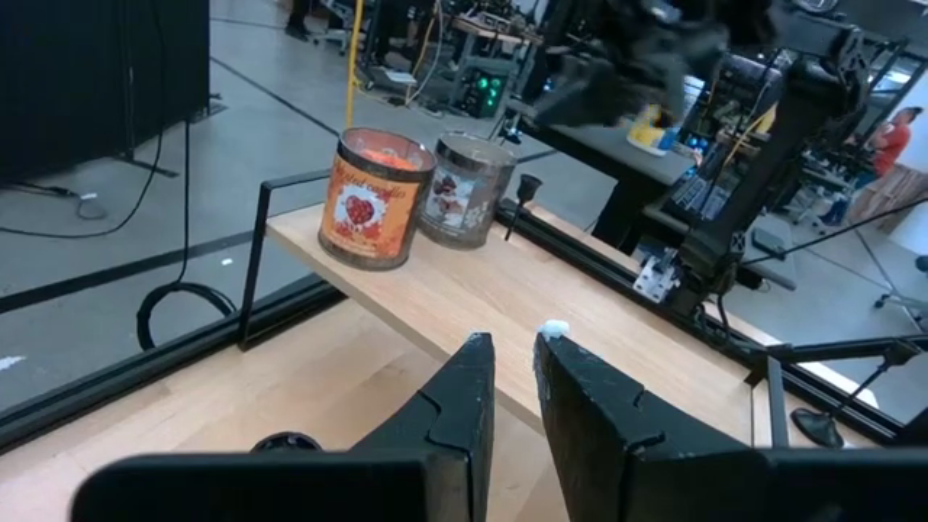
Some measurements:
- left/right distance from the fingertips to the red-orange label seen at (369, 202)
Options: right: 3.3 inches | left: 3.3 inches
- left: 3.3 inches
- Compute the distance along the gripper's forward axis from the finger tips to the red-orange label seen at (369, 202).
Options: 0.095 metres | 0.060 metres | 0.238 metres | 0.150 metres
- 0.238 metres
